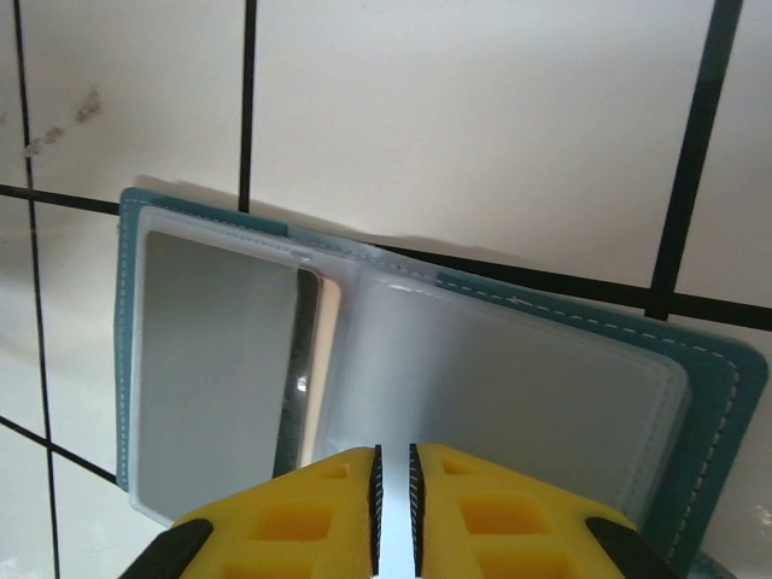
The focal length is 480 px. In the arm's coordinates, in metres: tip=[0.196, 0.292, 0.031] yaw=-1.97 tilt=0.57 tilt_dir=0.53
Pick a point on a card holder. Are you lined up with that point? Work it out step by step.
Card holder: pixel (438, 355)
Spot straight below the gripper: (427, 439)
Offset right in the picture ≈ 0.003 m
Offset up in the picture ≈ 0.020 m
Picture right, in the arm's axes = (cos(yaw), sin(yaw)) = (cos(-1.97), sin(-1.97)) = (-0.389, -0.921)
Picture up, in the arm's axes = (-sin(yaw), cos(yaw)) = (0.921, -0.389)
Move = offset right * picture right + offset up * picture up = 0.003 * (-0.389, -0.921) + 0.020 * (0.921, -0.389) = (0.017, -0.011) m
Target = tip + move = (0.196, 0.292) + (0.017, -0.011) = (0.213, 0.281) m
Length of the move = sqrt(0.017^2 + (-0.011)^2) = 0.02025 m
Lined up (within 0.02 m)? 0.02025 >= 0.02, so no
